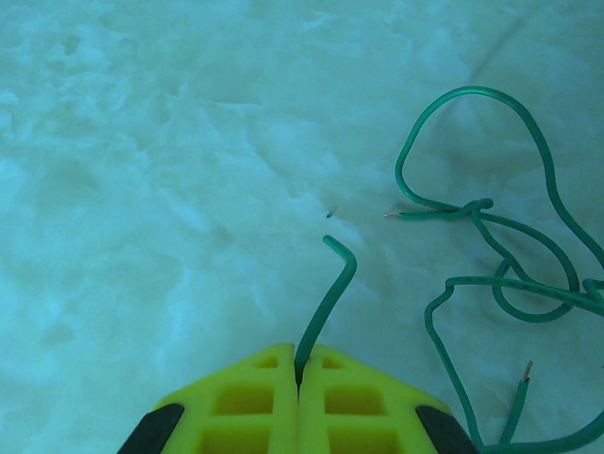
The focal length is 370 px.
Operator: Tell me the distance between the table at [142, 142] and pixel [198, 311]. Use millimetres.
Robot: 88 millimetres
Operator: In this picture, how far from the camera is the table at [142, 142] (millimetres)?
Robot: 179 millimetres
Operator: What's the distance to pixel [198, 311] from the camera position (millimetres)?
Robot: 150 millimetres
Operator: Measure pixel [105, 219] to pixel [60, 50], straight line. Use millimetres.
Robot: 109 millimetres
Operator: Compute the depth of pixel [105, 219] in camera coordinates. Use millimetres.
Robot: 167 millimetres
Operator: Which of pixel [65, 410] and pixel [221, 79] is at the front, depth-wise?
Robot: pixel [65, 410]
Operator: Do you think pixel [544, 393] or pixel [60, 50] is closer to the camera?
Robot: pixel [544, 393]
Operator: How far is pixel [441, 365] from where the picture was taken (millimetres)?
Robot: 137 millimetres
